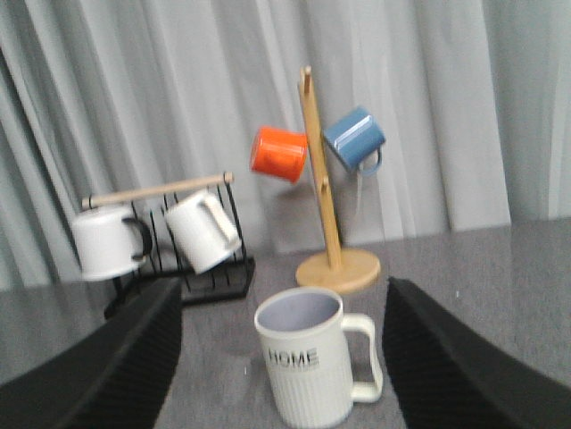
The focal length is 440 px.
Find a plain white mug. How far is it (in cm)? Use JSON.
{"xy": [202, 230], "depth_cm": 64.6}
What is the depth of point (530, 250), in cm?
64.0
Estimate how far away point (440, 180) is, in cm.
75.6
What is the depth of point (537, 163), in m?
0.706
